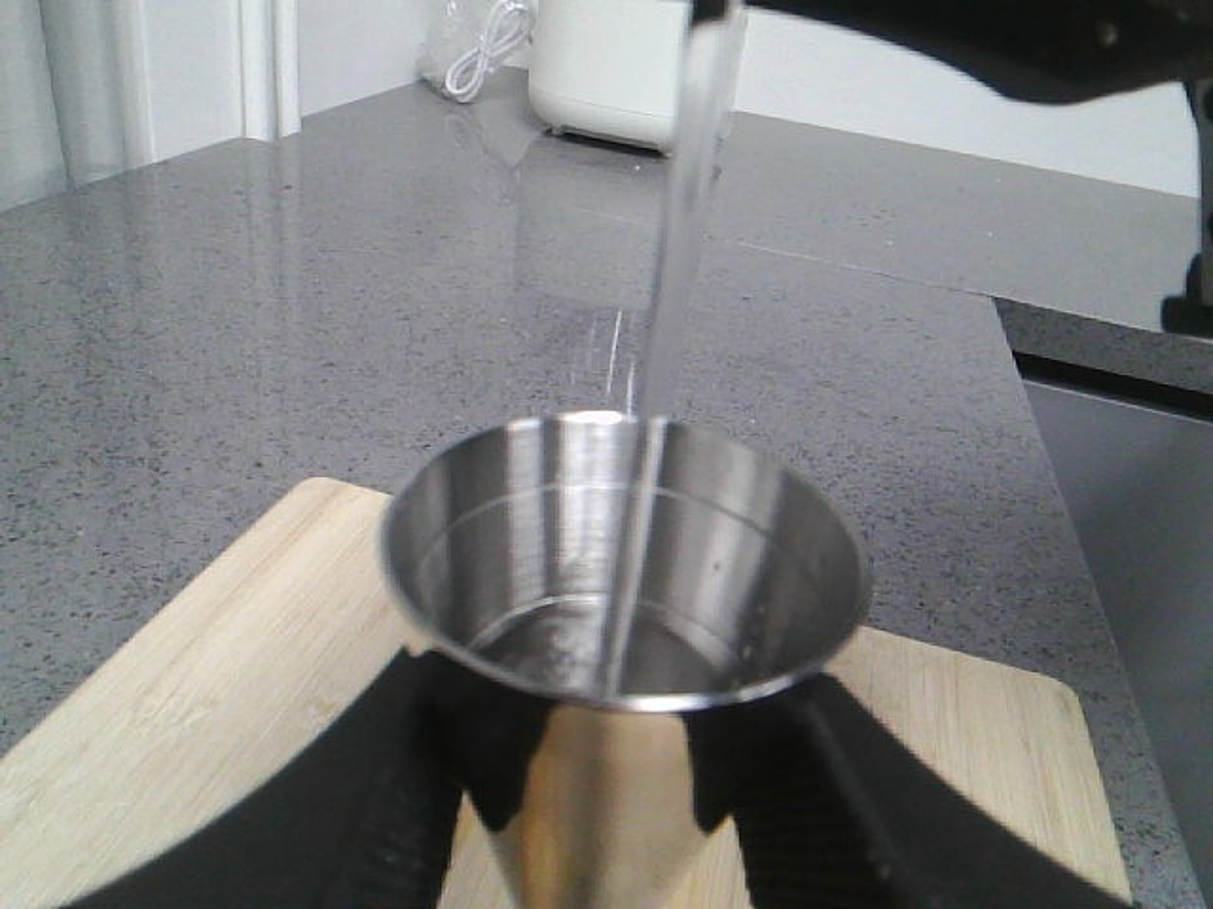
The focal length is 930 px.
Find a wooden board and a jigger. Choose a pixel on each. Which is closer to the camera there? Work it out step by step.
Wooden board: at (224, 686), depth ≈ 26.0 cm
Jigger: at (616, 578), depth ≈ 11.7 cm
Compare the depths: 11.7 < 26.0
Closer: jigger
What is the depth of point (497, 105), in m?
1.083
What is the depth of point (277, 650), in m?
0.275
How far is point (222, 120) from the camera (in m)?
0.775
